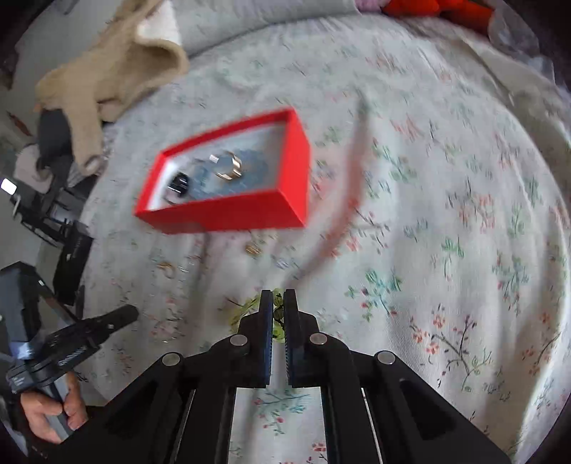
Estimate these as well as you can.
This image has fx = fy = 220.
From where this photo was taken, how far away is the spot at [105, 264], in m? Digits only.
0.290
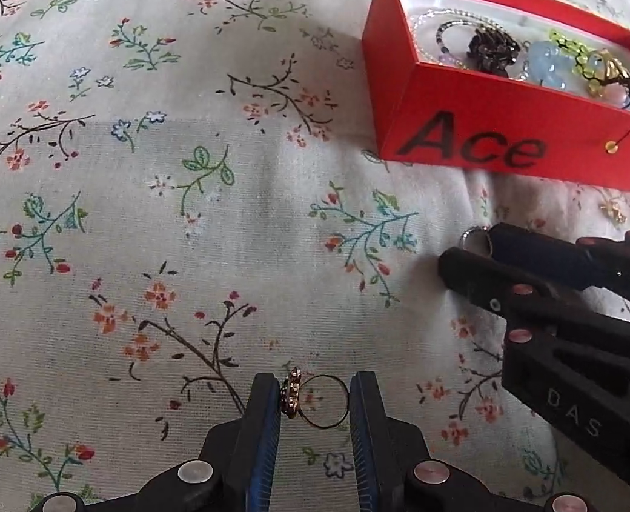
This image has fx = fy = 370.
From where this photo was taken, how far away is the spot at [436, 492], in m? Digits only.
0.071
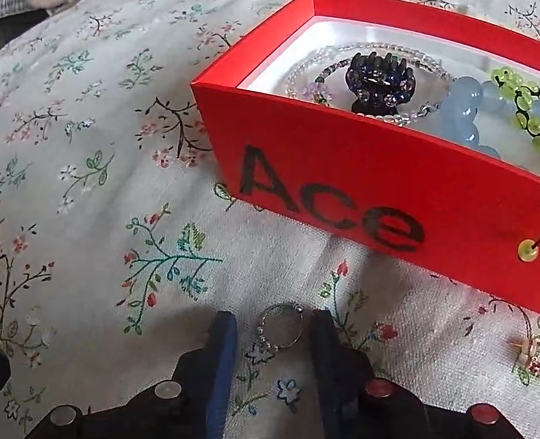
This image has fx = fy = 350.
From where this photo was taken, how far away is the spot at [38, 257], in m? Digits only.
0.142
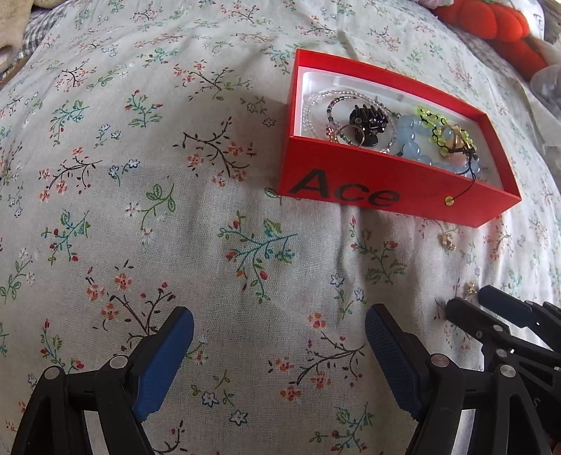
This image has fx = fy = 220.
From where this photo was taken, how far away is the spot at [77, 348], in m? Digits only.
0.107
